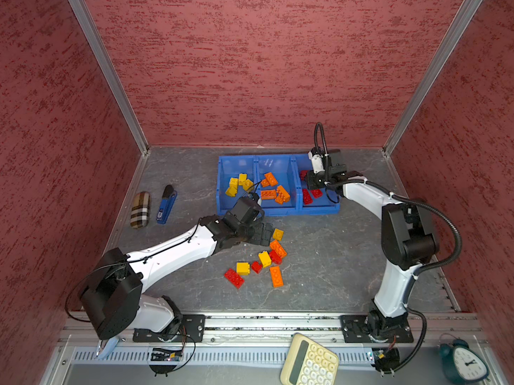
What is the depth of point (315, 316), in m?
0.79
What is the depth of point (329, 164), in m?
0.79
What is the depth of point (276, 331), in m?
0.77
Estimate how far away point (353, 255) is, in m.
0.91
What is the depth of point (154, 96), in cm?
106.4
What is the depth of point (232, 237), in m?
0.61
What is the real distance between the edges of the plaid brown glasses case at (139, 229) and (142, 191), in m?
0.16
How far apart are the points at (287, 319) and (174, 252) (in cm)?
48.4
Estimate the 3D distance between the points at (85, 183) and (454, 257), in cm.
101.3
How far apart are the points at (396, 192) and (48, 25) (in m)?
1.32
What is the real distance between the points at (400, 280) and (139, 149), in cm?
117.8
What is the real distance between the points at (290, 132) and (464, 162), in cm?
65.2
